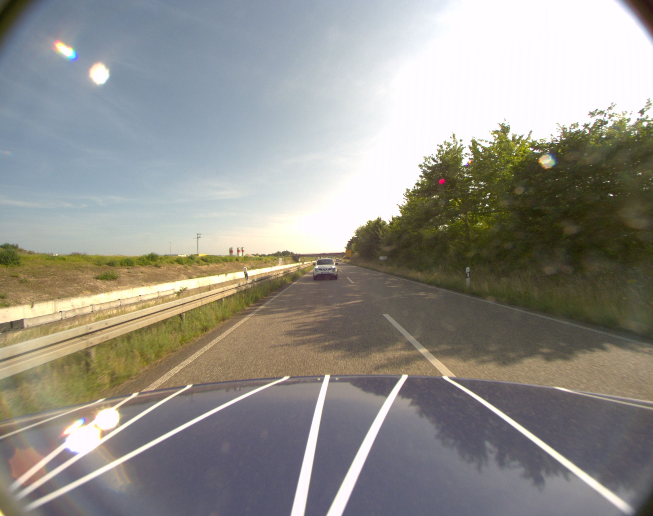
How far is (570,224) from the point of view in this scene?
28.6 feet

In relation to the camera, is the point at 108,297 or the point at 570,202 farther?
the point at 108,297

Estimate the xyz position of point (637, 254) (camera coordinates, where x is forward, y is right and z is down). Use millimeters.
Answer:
(7644, 10305, -208)

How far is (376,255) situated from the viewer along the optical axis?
49.1 meters

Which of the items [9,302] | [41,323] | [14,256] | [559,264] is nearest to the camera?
[559,264]

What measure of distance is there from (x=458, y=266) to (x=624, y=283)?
948cm

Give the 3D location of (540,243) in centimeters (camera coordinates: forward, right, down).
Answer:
(1007, 935, -74)

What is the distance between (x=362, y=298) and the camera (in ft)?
31.0

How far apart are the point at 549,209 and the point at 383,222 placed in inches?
1676

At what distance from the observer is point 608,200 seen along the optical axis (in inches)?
322

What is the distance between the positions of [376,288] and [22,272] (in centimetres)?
5360

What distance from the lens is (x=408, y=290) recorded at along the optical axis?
11.7 metres

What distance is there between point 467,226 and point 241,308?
17.6 metres

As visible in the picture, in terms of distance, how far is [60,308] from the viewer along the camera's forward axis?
2601 cm

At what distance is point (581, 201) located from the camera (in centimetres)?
786

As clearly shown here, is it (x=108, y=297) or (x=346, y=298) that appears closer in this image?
(x=346, y=298)

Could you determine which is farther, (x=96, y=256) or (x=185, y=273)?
(x=185, y=273)

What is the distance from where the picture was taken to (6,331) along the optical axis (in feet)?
40.9

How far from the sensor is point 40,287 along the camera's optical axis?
33.3 metres

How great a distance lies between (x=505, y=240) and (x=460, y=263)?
3.81 m

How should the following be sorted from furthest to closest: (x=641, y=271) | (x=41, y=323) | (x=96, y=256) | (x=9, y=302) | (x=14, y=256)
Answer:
(x=96, y=256) → (x=14, y=256) → (x=9, y=302) → (x=41, y=323) → (x=641, y=271)

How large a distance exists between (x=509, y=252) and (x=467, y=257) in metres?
2.45

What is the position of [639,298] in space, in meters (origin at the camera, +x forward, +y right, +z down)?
(6.39, 8.70, 1.07)
